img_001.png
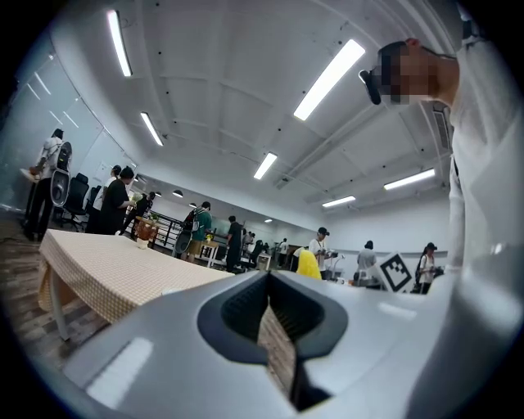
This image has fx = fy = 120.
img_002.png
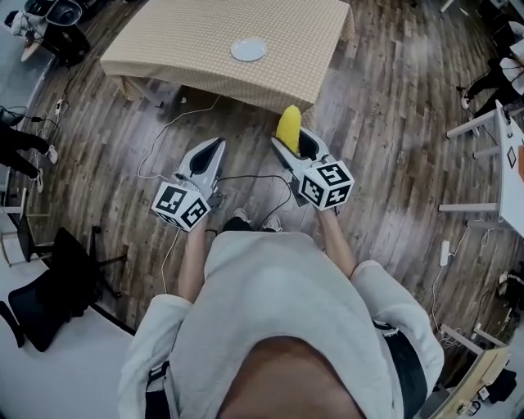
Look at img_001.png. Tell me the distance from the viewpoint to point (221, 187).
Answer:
4.05 meters
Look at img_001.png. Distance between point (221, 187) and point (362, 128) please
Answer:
4.10 meters
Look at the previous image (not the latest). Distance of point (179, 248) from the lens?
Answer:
2.03 meters
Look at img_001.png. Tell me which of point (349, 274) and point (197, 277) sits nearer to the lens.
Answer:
point (197, 277)
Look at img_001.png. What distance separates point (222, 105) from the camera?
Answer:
2.20 meters
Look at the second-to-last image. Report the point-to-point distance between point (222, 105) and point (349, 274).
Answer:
6.23 meters
